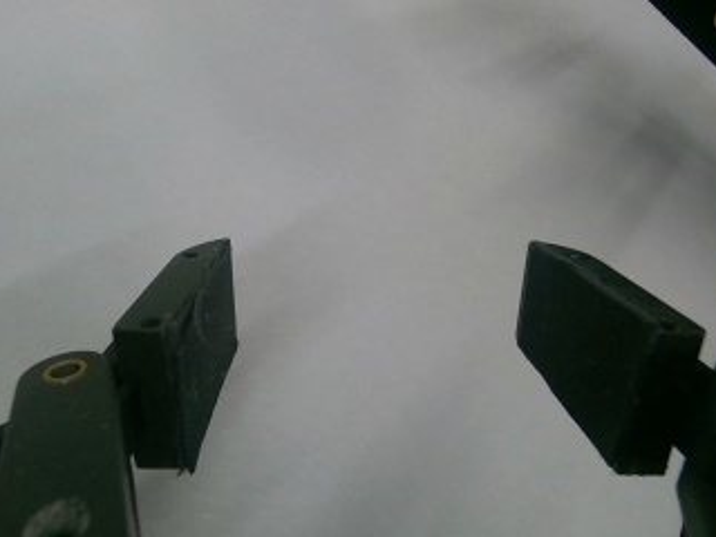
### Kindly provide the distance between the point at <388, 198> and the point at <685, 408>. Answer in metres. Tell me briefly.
Close to 0.14 m.

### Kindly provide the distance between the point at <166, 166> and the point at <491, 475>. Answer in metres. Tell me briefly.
Close to 0.15 m.

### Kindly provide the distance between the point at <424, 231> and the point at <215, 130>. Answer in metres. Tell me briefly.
Close to 0.09 m.

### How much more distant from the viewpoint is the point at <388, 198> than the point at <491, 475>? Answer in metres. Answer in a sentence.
My estimate is 0.03 m.

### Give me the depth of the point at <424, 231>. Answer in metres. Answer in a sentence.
Its depth is about 0.20 m.

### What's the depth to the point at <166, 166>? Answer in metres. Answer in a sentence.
The depth is 0.15 m.

